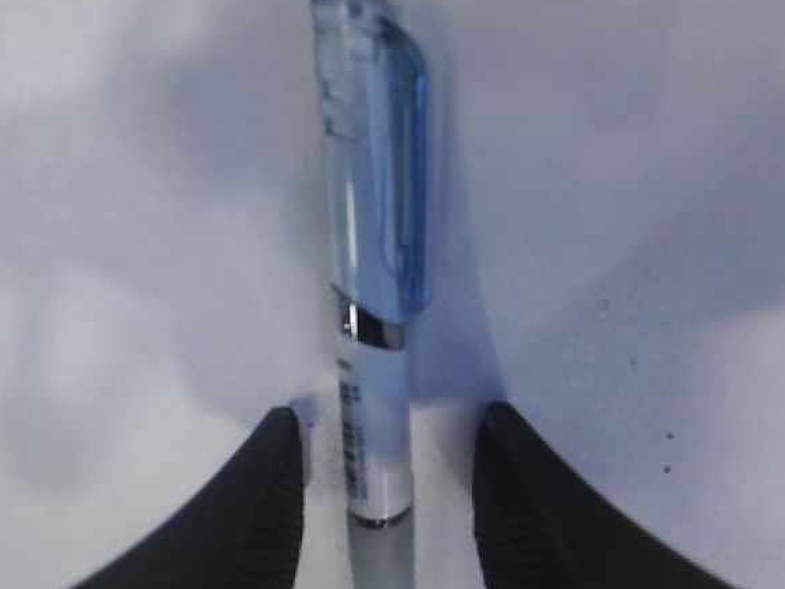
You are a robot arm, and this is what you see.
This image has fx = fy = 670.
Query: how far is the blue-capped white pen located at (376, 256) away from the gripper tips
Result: 3.6 centimetres.
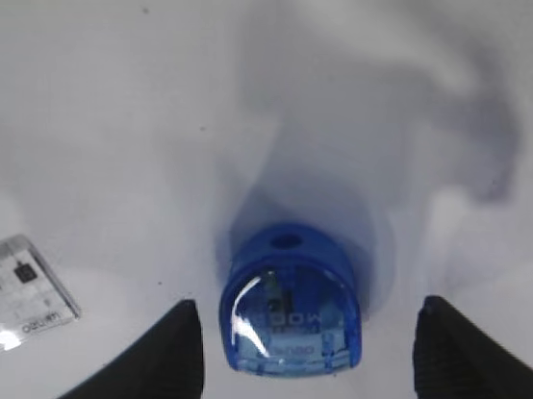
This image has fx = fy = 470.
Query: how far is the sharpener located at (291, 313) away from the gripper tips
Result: 0.5 centimetres.
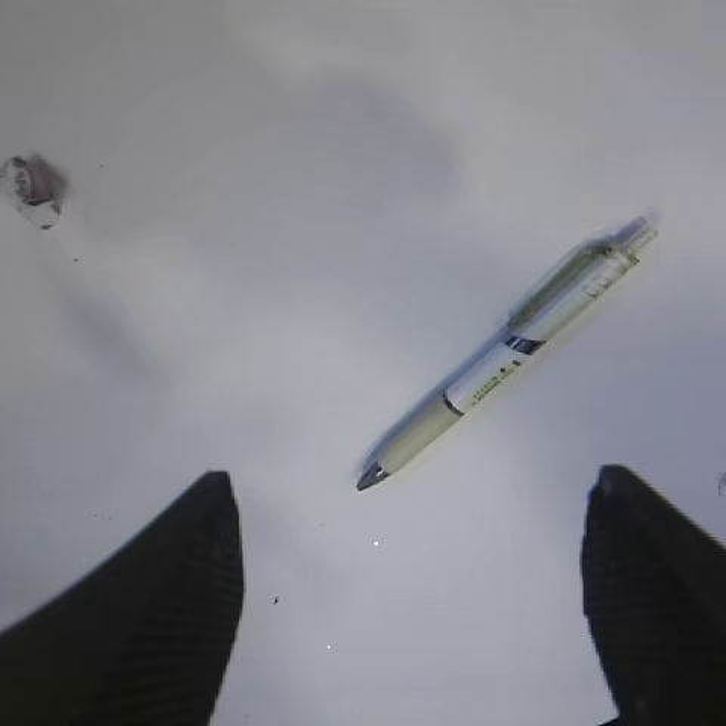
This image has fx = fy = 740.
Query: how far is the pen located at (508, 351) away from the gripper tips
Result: 15.0 centimetres.
